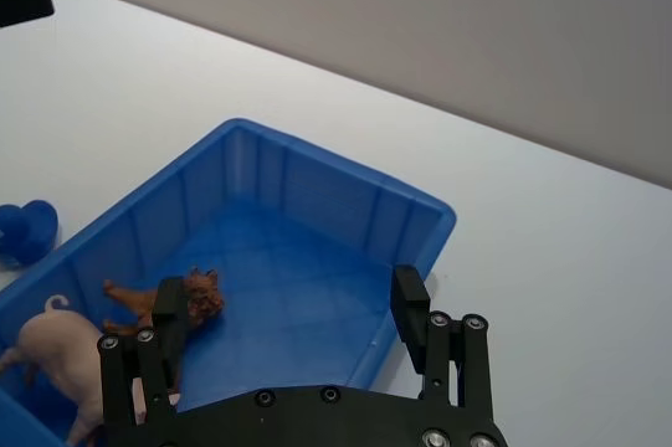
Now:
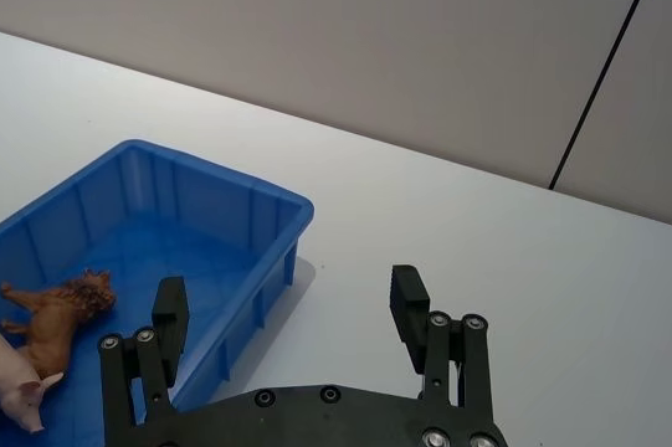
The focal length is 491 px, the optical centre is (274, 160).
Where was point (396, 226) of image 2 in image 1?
[526, 233]
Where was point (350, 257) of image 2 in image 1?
[478, 267]
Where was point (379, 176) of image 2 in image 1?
[500, 171]
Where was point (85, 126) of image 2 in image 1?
[169, 94]
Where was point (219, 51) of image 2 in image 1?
[315, 17]
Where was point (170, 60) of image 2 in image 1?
[257, 24]
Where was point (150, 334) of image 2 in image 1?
on the gripper
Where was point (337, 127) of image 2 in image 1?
[444, 109]
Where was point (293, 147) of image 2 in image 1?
[399, 130]
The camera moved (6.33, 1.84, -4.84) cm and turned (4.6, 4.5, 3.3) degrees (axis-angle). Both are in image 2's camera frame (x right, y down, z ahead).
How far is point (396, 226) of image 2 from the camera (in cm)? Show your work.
Same point in image 1: (526, 233)
Lens distortion: small
With the camera's turn undone = (526, 233) rotated by (-4.6, -4.5, -3.3) degrees = (487, 257)
Shift in x = 487 − 396 = 91 px
Pixels from centre = 487 − 274 = 213 px
Depth = (focal length × move right − pixels from centre × move ahead) / shift = (491 × 6.33 − 213 × (-4.84)) / 91 = (3108.03 − (-1030.92)) / 91 = 4138.95 / 91 = 45.5 cm
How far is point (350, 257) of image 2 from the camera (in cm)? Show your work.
Same point in image 1: (478, 267)
Lens distortion: small
With the camera's turn undone = (478, 267) rotated by (-4.6, -4.5, -3.3) degrees = (444, 294)
Shift in x = 444 − 350 = 94 px
Pixels from centre = 444 − 274 = 170 px
Depth = (focal length × move right − pixels from centre × move ahead) / shift = (491 × 6.33 − 170 × (-4.84)) / 94 = (3108.03 − (-822.8)) / 94 = 3930.83 / 94 = 41.8 cm
